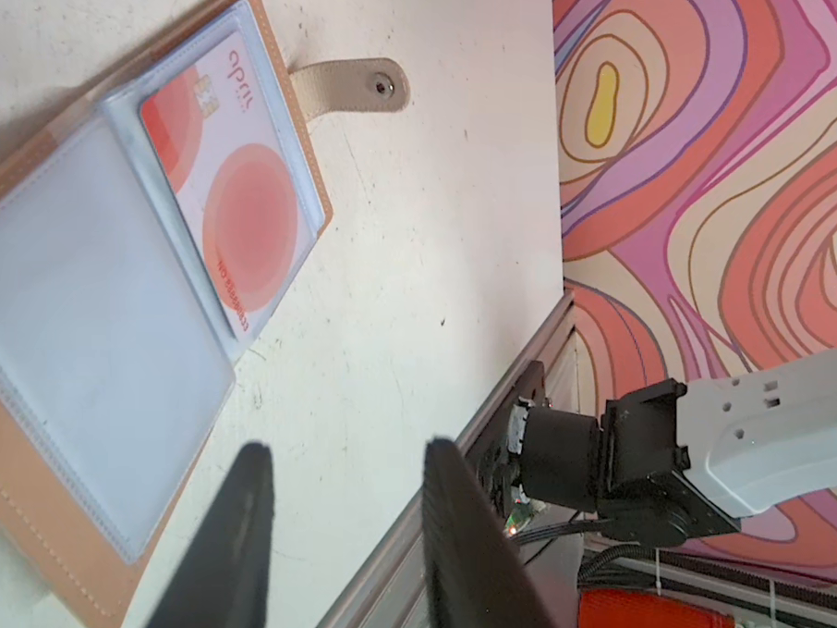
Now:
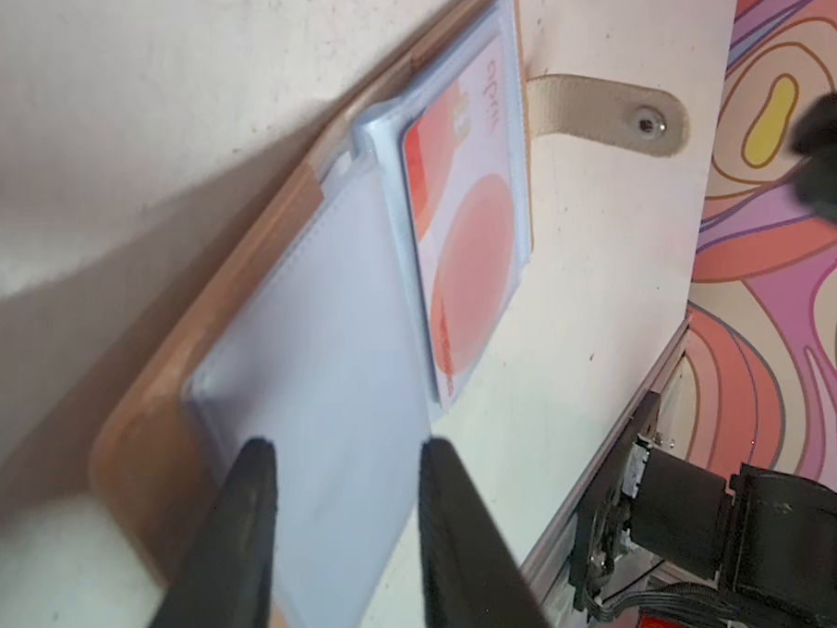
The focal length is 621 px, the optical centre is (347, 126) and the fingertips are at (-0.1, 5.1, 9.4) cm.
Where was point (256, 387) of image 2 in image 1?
[4, 289]
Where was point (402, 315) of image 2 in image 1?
[168, 253]
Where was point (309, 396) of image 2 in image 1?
[67, 305]
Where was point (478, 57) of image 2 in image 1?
[215, 48]
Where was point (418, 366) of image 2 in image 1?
[198, 300]
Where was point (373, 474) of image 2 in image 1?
[154, 376]
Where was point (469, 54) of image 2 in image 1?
[205, 45]
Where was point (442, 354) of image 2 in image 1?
[226, 293]
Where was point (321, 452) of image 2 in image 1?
[87, 349]
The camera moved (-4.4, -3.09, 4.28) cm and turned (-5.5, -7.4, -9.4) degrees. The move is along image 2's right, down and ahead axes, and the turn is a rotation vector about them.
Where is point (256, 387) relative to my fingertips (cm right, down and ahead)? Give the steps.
Match in image 1: (4, 289)
Lens distortion: small
Without the rotation = (4, 289) rotated by (5.5, 7.4, 9.4) degrees = (91, 172)
Disparity in y = 172 − 387 = -215 px
Pixels from centre = 172 − 126 = 46 px
Depth = (focal length × move down − pixels from centre × move ahead) ÷ disparity = (621 × (-3.09) − 46 × 4.28) ÷ (-215) = (-1918.89 − 196.88) ÷ (-215) = -2115.77 ÷ (-215) = 9.8 cm
Right of the camera ≈ -1.4 cm
Down from the camera ≈ 3.9 cm
From the fingertips = (right, down, depth) − fingertips = (-1.4, 3.9, 9.8) − (-0.1, 5.1, 9.4) = (-1.3, -1.2, 0.4) cm
Would closing now pinch that exact spot? maybe
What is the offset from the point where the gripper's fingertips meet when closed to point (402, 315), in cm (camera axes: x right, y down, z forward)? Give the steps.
Match in image 1: (168, 253)
Lens distortion: small
Without the rotation = (168, 253) rotated by (5.5, 7.4, 9.4) degrees = (241, 166)
Disparity in x = 241 − 402 = -161 px
Pixels from centre = 241 − 347 = -106 px
Depth = (focal length × move right − pixels from centre × move ahead) ÷ disparity = (621 × (-4.4) − (-106) × 4.28) ÷ (-161) = (-2732.4 − (-453.68)) ÷ (-161) = -2278.72 ÷ (-161) = 14.2 cm
Right of the camera ≈ 1.3 cm
Down from the camera ≈ 4.0 cm
From the fingertips = (right, down, depth) − fingertips = (1.3, 4.0, 14.2) − (-0.1, 5.1, 9.4) = (1.4, -1.1, 4.8) cm
Would closing now pinch that exact spot? no
